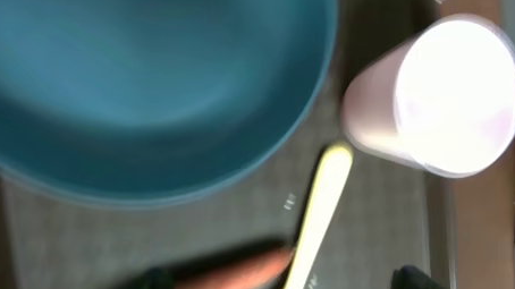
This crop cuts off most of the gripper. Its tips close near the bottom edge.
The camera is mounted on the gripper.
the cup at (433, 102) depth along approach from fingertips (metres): 0.111
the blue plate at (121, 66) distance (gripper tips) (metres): 0.178
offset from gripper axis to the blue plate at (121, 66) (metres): left by 0.094 / up by 0.024
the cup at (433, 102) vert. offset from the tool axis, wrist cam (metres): up by 0.014
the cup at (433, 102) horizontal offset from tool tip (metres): right by 0.080
